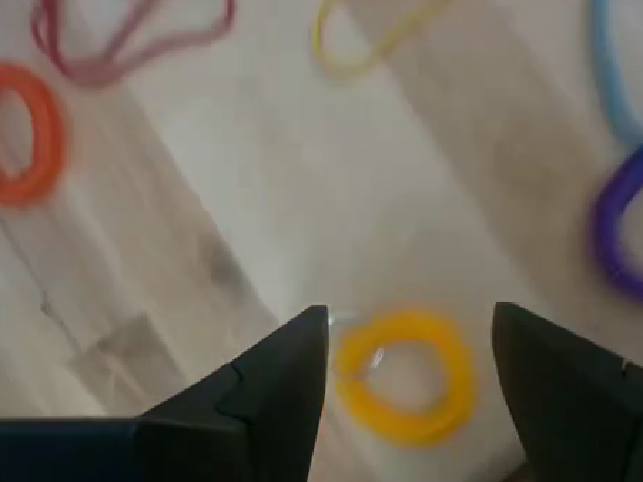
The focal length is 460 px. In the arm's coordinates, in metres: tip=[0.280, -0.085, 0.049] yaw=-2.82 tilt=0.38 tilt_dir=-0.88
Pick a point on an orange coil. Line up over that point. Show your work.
Orange coil: pixel (17, 190)
Where the gripper would land: (426, 296)
Offset right in the image ≈ -0.161 m
Offset up in the image ≈ 0.041 m
Image right, in the arm's axes = (cos(yaw), sin(yaw)) = (cos(-2.82), sin(-2.82)) = (-0.949, -0.316)
Image up, in the arm's axes = (-sin(yaw), cos(yaw)) = (0.316, -0.949)
Move = offset right × image right + offset up × image up = -0.161 × (-0.949, -0.316) + 0.041 × (0.316, -0.949) = (0.166, 0.012) m
New position = tip + move = (0.280, -0.085) + (0.166, 0.012) = (0.446, -0.073) m
Length of the move = √(0.166² + 0.012²) = 0.166 m
Already lined up (within 0.02 m)? 0.166 ≥ 0.02, so no
